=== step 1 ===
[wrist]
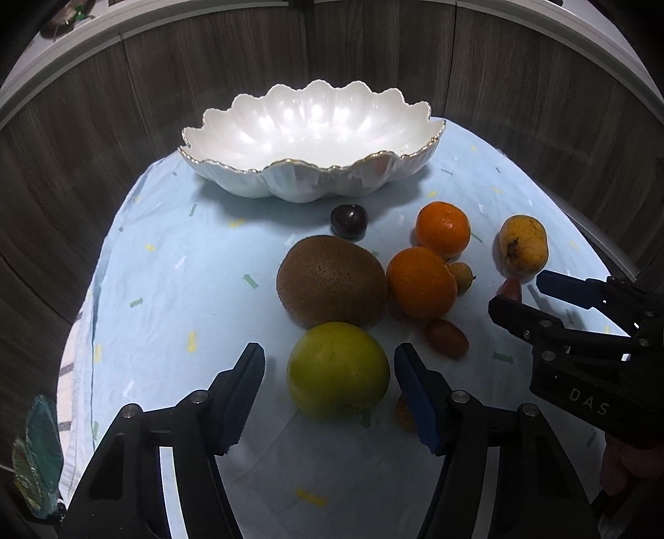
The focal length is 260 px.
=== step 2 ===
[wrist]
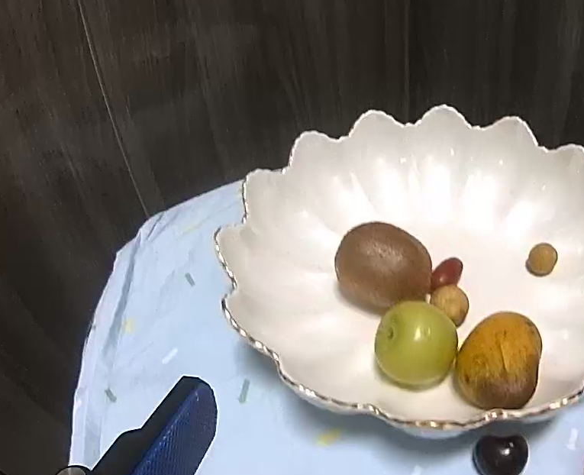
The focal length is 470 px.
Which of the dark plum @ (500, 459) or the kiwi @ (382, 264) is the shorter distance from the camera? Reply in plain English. The closer one is the dark plum.
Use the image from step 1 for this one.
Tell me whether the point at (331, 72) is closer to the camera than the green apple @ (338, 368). nope
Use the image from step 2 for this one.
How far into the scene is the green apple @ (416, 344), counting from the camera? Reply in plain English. It's about 24.1 centimetres away.
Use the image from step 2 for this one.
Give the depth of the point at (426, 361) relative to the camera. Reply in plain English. Looks like 24.0 centimetres.
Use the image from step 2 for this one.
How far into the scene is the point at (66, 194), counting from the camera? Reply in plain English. It's about 45.6 centimetres away.
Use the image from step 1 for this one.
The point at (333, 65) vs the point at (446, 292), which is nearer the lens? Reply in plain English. The closer one is the point at (446, 292).
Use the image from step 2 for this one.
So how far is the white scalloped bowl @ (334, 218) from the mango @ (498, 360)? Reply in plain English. Straight line: 18.5 centimetres.
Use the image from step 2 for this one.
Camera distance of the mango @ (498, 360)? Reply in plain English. It's 21.8 centimetres away.
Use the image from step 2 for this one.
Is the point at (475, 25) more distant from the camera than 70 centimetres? nope
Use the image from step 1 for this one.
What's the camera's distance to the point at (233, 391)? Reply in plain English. Approximately 7.7 centimetres.
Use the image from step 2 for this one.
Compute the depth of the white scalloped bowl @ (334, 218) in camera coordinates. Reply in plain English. 36.9 centimetres, roughly.
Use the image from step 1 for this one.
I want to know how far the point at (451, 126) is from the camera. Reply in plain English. Approximately 35.0 centimetres.
